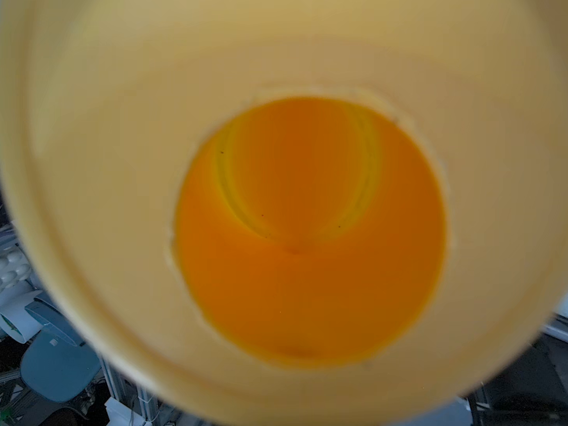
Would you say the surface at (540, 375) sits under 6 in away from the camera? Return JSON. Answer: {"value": false}
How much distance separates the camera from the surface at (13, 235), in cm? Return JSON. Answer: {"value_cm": 54.6}
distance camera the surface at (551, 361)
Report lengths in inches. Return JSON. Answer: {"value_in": 10.7}
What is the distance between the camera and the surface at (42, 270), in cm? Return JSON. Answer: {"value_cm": 8.0}
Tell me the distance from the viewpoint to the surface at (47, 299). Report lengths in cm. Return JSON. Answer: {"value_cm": 60.9}
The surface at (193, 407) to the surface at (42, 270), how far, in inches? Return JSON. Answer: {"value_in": 2.3}
